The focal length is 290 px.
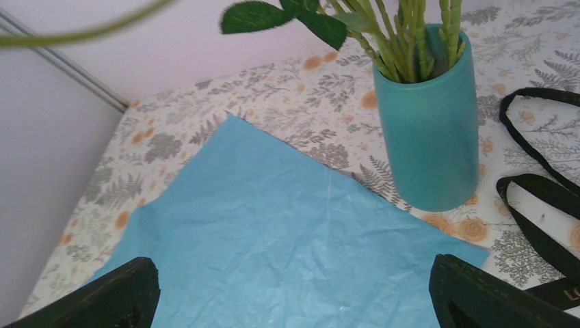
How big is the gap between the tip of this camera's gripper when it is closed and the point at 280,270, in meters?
0.343

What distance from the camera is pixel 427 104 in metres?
0.219

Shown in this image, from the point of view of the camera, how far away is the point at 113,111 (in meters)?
0.878

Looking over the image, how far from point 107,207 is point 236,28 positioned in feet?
2.237

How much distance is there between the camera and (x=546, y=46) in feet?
1.348

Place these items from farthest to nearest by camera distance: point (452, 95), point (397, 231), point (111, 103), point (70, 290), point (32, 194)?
point (111, 103), point (32, 194), point (70, 290), point (397, 231), point (452, 95)

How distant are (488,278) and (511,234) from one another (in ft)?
1.055

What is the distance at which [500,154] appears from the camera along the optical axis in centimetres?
36.8

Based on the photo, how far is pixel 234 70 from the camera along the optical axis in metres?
0.717

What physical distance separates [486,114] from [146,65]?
0.750 metres

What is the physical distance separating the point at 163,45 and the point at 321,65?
371 mm

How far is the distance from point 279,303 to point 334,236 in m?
0.118

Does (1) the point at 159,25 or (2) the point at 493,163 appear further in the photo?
(1) the point at 159,25

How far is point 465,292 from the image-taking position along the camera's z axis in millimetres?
77

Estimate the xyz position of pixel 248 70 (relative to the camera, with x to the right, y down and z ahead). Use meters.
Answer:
(-0.102, -0.231, 0.701)

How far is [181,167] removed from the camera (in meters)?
0.628

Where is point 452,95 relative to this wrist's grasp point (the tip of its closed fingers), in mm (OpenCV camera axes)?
(117, -87, 121)

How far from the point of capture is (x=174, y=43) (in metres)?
0.664

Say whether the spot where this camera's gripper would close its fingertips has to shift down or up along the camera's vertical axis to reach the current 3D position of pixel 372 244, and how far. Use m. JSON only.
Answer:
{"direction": "down", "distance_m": 0.068}

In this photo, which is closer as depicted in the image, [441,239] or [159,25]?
[441,239]

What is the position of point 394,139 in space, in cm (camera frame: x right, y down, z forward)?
(9.7, -2.6, 27.7)

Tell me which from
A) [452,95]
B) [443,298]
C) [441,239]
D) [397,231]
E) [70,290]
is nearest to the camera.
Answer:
[443,298]

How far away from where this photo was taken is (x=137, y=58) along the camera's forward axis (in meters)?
0.722

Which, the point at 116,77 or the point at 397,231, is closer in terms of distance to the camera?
the point at 397,231

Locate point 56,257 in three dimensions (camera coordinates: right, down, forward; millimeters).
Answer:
(-538, 209, 664)

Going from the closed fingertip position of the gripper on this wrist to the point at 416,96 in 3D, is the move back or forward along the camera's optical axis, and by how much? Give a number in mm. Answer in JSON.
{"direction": "forward", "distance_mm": 120}

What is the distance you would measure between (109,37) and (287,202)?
58.7cm
